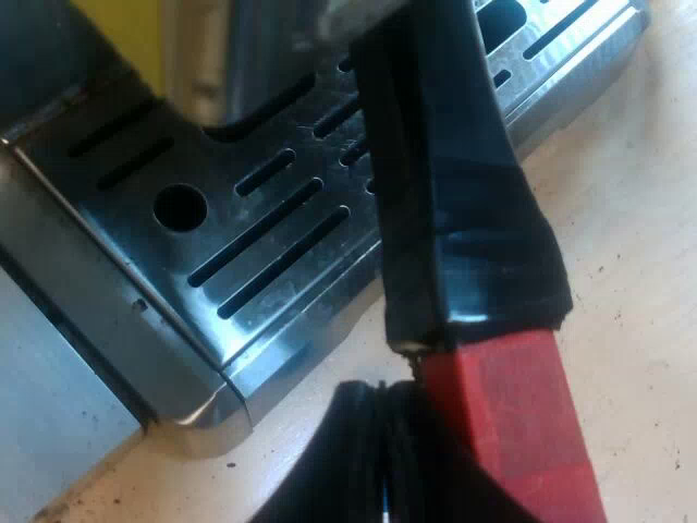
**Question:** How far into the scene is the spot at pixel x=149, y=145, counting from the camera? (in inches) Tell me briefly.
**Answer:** Roughly 9.7 inches from the viewpoint.

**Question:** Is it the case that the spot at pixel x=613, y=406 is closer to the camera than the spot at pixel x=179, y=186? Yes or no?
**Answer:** no

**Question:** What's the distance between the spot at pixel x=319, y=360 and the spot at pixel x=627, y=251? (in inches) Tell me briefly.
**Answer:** 7.5 inches or so.

